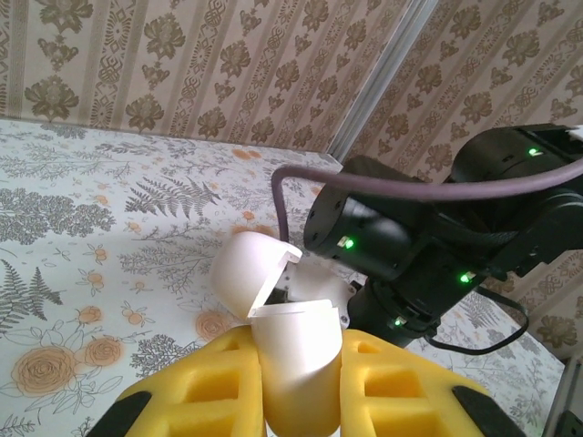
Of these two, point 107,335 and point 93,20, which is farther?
point 93,20

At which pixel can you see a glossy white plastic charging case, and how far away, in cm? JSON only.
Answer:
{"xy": [293, 341], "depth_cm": 7.3}

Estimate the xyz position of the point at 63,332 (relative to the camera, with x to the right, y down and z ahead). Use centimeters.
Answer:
(-19.5, 9.6, 29.7)

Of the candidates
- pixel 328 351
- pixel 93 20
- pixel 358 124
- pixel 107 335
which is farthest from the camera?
pixel 358 124

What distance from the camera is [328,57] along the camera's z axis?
809mm

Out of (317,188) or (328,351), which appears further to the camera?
(317,188)

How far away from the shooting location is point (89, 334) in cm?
30.6

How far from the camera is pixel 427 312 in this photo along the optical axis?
0.25m

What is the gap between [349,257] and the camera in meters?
0.22

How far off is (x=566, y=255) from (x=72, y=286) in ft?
2.72

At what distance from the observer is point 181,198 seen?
0.52 meters

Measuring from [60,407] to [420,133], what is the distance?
2.854ft

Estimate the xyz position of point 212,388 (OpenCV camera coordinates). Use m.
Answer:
(-0.016, 0.033, 0.069)

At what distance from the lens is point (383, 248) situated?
0.22 metres

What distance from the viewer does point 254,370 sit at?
0.224ft

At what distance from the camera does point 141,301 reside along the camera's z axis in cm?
35.5

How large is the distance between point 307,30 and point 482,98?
413mm

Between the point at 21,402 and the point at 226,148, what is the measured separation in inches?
21.68
